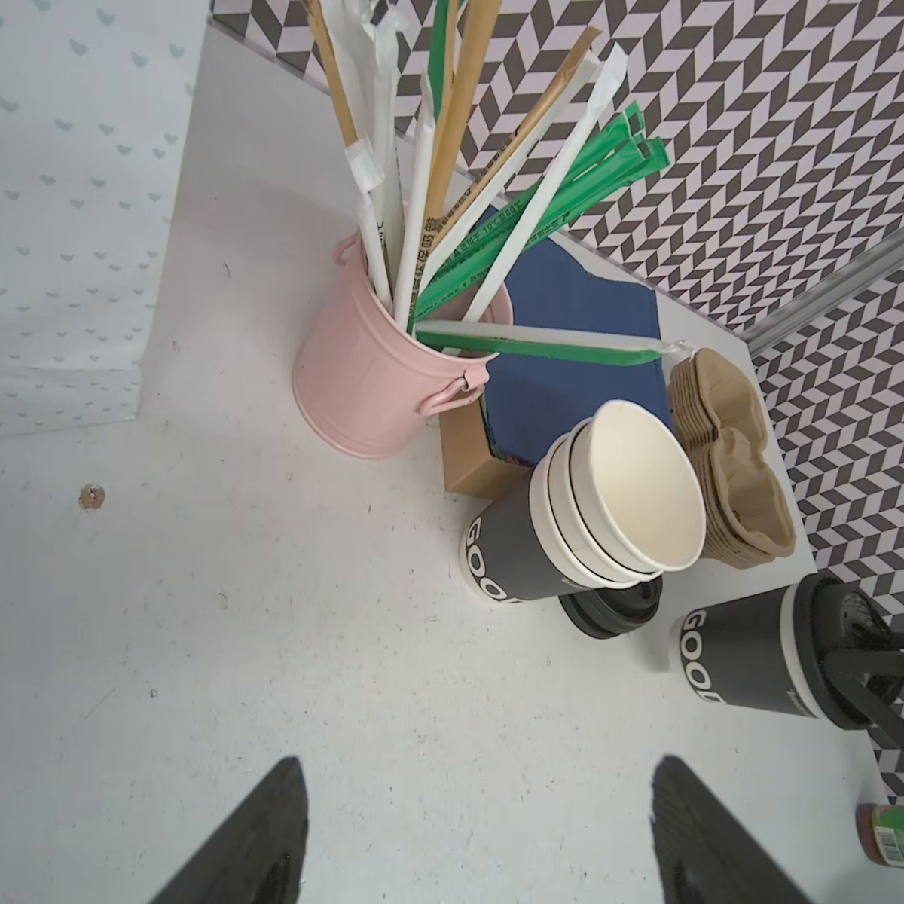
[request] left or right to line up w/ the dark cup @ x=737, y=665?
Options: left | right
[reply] right
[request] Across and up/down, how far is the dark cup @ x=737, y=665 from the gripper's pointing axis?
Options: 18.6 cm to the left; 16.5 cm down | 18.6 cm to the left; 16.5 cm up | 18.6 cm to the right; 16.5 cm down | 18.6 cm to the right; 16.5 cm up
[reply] 18.6 cm to the right; 16.5 cm down
